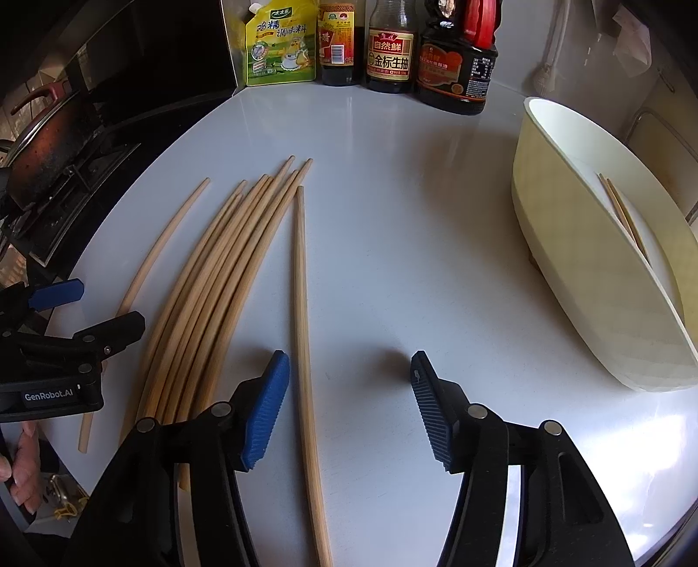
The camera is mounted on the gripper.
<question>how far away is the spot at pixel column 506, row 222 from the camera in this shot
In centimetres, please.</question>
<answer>Roughly 17.5 centimetres</answer>
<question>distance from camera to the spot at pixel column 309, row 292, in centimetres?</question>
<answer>Roughly 14.6 centimetres</answer>
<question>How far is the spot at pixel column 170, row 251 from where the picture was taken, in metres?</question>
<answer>Roughly 0.161 metres</answer>
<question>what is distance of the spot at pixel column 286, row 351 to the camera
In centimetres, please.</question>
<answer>Roughly 13.0 centimetres</answer>
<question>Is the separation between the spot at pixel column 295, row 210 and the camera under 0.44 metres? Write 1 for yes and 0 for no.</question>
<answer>1</answer>
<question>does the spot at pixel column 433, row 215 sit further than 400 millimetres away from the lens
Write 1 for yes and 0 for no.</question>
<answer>0</answer>
